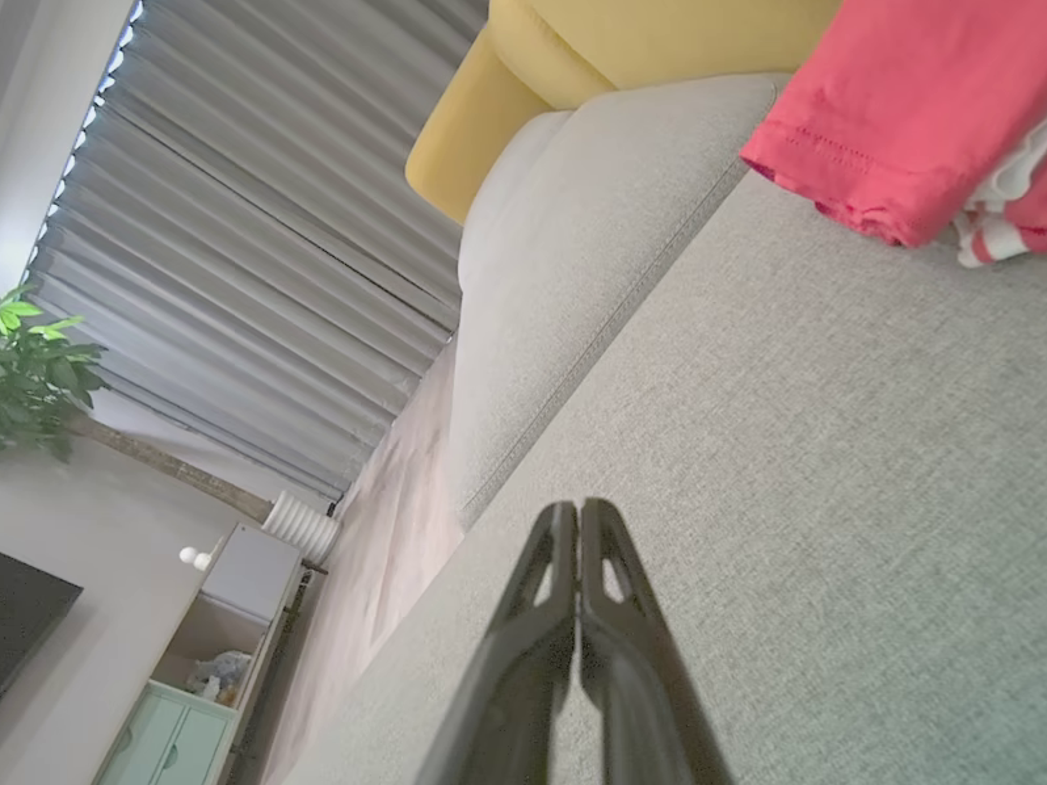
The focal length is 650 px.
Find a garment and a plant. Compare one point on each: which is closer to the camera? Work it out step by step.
Garment: pixel (951, 64), depth ≈ 19.8 cm
Plant: pixel (0, 372), depth ≈ 270.7 cm
Compare the depths: 19.8 < 270.7
Closer: garment
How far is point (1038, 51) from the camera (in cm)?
16.5
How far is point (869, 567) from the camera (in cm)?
16.9
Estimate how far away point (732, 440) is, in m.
0.241
